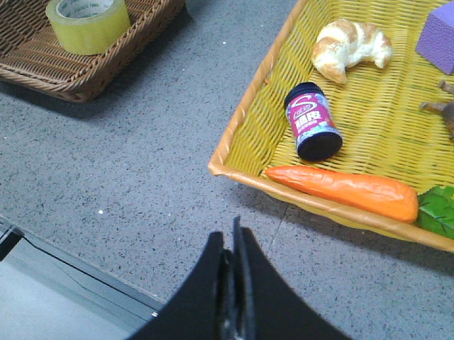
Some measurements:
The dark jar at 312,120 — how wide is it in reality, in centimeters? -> 4.1 centimeters.
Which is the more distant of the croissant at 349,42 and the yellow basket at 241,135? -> The croissant.
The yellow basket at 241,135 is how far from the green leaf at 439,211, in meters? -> 0.188 meters.
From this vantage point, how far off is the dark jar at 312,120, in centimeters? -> 35.8 centimeters.
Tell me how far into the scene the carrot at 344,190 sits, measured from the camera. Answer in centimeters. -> 32.5 centimeters.
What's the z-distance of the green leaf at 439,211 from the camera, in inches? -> 11.9 inches.
